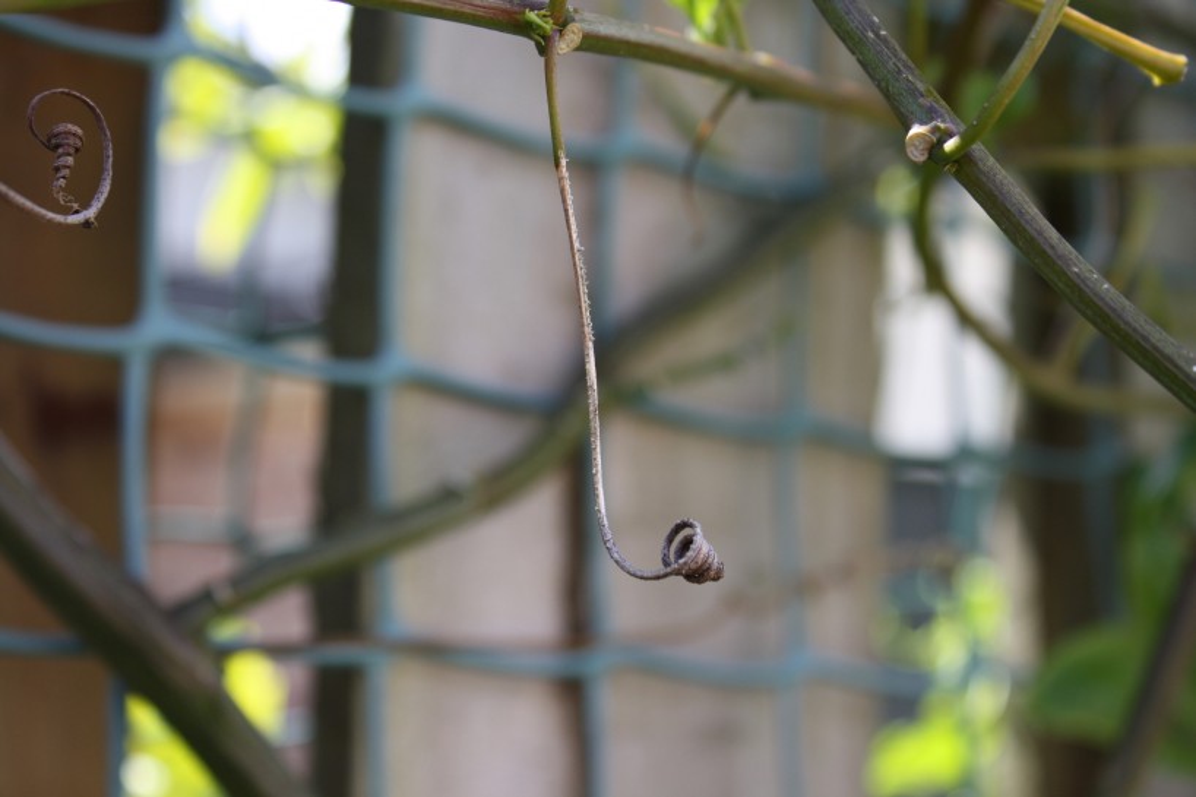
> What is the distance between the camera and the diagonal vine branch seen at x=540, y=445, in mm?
572 millimetres
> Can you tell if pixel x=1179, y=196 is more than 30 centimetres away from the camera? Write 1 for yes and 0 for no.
1
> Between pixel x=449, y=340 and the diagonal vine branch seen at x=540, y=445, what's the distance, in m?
0.038 metres
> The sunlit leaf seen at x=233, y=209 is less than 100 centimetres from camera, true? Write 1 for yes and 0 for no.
1
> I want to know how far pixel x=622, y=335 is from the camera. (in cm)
60.4 centimetres
